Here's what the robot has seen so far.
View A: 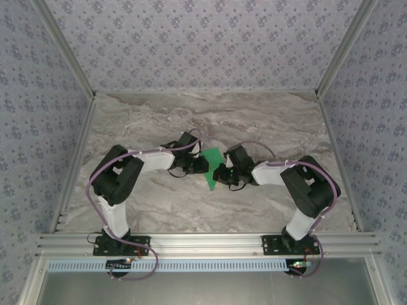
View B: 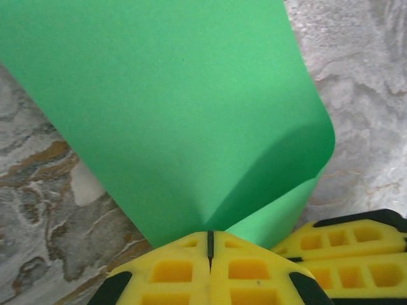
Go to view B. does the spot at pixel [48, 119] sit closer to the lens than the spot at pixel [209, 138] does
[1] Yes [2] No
[1] Yes
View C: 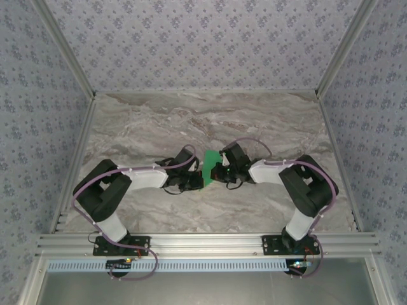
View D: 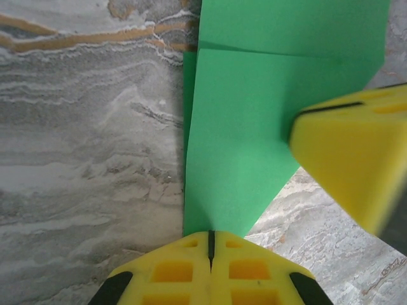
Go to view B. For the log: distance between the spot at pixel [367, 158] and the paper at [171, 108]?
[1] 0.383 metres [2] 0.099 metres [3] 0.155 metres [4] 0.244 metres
[3] 0.155 metres
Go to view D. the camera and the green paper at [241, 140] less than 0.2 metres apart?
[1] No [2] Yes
[2] Yes
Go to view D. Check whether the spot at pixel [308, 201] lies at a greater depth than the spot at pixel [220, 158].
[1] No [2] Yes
[2] Yes
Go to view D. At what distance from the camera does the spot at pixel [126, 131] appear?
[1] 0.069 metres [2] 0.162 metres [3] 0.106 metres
[1] 0.069 metres
